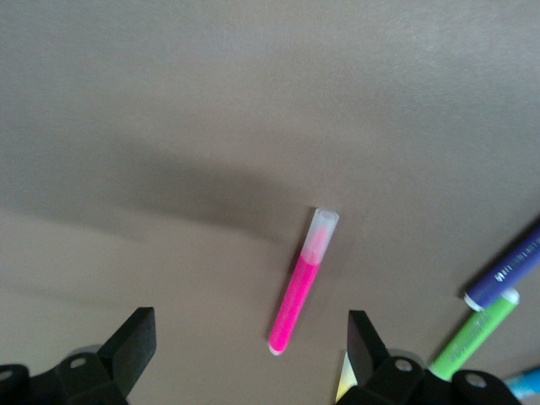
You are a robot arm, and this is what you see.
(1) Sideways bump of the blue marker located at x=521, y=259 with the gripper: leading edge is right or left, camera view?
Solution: right
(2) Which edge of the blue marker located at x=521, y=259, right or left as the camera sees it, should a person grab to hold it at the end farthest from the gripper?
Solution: right
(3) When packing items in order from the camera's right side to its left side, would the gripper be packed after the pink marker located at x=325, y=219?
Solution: yes
